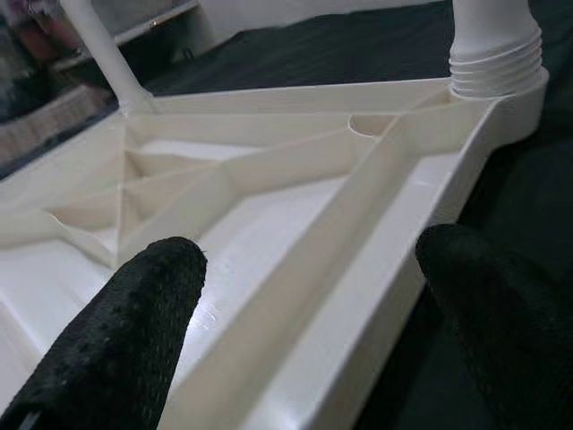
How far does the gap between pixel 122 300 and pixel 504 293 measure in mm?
71

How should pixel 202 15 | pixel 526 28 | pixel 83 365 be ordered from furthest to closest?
pixel 202 15 → pixel 526 28 → pixel 83 365

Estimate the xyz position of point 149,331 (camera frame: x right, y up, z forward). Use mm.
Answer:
(-26, -22, 67)

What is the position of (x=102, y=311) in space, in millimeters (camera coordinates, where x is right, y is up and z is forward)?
(-33, -17, 64)

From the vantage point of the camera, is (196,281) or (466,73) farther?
(466,73)

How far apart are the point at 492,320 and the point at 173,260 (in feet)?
0.22

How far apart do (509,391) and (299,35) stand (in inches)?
33.33

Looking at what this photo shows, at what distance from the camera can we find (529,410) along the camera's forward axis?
63 millimetres

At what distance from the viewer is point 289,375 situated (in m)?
0.15

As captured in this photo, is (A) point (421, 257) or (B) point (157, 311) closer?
(B) point (157, 311)

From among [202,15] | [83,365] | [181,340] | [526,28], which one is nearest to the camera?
[83,365]

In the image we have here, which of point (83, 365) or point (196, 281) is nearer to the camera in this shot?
point (83, 365)

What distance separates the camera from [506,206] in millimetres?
188

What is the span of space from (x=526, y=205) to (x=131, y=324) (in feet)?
0.63

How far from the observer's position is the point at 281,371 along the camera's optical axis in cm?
14.9

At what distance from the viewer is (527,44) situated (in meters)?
0.19

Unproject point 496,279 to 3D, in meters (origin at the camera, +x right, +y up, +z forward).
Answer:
(0.040, -0.012, 0.070)

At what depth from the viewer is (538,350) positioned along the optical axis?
0.06 metres

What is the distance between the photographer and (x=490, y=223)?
183mm

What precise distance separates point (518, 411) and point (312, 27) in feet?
2.90

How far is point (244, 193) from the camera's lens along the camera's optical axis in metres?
0.26

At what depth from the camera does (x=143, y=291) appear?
2.76 inches
